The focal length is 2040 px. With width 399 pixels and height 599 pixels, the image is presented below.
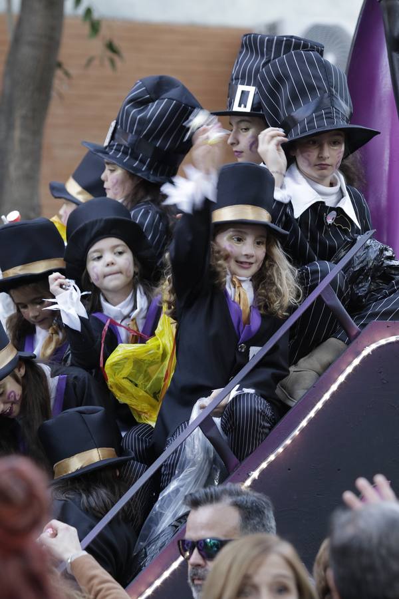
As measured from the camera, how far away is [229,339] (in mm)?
7930

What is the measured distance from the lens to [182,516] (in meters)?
7.29

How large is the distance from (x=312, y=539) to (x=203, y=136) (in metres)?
1.54

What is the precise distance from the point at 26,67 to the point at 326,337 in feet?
28.0

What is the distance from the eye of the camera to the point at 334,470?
279 inches

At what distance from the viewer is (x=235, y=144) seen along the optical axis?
1004 cm

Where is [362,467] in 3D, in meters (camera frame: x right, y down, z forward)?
(0.57, 0.59, 7.11)

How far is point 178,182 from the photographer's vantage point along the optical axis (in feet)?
24.9

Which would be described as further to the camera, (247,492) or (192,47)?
(192,47)

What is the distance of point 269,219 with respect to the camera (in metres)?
8.24

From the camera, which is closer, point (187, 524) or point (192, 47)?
point (187, 524)

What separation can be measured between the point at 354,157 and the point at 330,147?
156 cm

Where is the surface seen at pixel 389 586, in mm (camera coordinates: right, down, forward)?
(356, 539, 3820)

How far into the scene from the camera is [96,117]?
24.6m

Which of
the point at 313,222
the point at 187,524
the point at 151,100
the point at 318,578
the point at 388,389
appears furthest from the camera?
the point at 151,100

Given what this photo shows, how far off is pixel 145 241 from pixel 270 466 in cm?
259

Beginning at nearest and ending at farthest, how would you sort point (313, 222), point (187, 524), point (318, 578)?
1. point (318, 578)
2. point (187, 524)
3. point (313, 222)

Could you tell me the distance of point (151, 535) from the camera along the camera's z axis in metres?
7.61

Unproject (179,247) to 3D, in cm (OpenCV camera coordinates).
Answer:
(-7, -20, 763)

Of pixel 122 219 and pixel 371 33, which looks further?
pixel 371 33

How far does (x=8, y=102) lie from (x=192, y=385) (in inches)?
364

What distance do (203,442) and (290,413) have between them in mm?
501

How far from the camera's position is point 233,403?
24.5 ft
